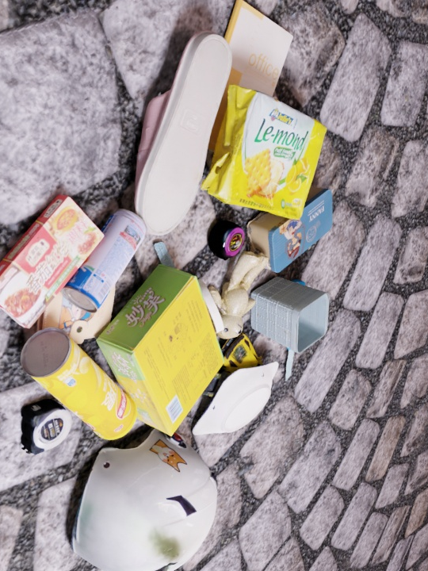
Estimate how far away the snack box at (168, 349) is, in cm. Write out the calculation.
Edges: (199, 284), (118, 383)
True span across the view ≈ 18.8 cm
Apparent span = √((199 - 118)² + (383 - 284)²) = 128 px
Focal length ≈ 730 px
Depth = focal length × true span / apparent span = 730 × 18.8 / 128 = 107.2 cm
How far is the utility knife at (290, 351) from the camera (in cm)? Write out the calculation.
Edges: (298, 278), (290, 376)
True span across the view ≈ 18.7 cm
Apparent span = √((298 - 290)² + (376 - 278)²) = 98 px
Depth = focal length × true span / apparent span = 730 × 18.7 / 98 = 139.3 cm
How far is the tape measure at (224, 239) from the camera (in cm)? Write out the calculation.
Edges: (224, 219), (224, 259)
True span across the view ≈ 6.2 cm
Apparent span = 259 - 219 = 40 px
Depth = focal length × true span / apparent span = 730 × 6.2 / 40 = 113.2 cm
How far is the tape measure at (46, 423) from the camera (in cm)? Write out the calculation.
Edges: (45, 398), (45, 451)
True span across the view ≈ 7.1 cm
Apparent span = 451 - 398 = 53 px
Depth = focal length × true span / apparent span = 730 × 7.1 / 53 = 97.8 cm
